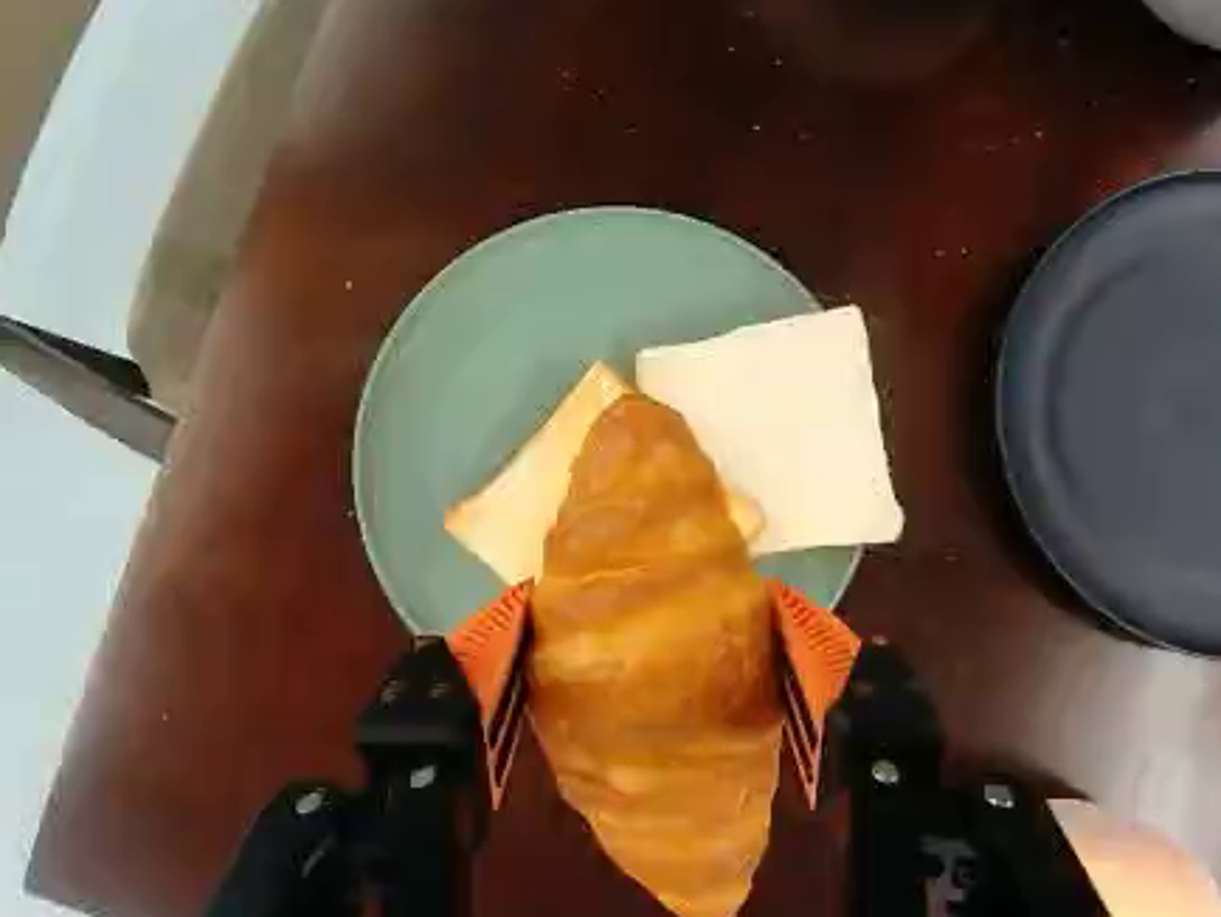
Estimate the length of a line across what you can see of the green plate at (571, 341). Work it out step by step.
Real size ~ 23.1 cm
Opposite edges: (361, 527), (705, 223)
Apparent size = sqrt((705 - 361)**2 + (527 - 223)**2) = 459 px
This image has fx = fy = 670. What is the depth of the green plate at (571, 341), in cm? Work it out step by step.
Depth = focal length * real size / apparent size = 670 * 23.1 / 459 = 33.7 cm
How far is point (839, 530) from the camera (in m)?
0.32
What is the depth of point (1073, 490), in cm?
34.8
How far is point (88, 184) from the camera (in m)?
1.07
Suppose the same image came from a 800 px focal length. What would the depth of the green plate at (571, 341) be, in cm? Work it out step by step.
Depth = focal length * real size / apparent size = 800 * 23.1 / 459 = 40.3 cm
